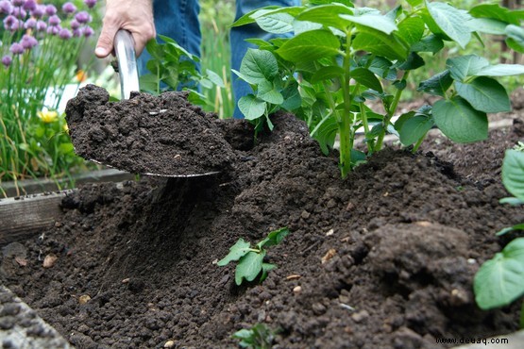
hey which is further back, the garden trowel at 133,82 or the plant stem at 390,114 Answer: That would be the garden trowel.
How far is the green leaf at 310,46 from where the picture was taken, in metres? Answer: Approximately 1.225 m.
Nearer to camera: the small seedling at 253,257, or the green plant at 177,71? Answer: The small seedling is closest.
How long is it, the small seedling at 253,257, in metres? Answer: It measures roughly 0.096 m.
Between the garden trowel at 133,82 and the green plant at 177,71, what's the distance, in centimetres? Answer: Looks like 16.6 cm.
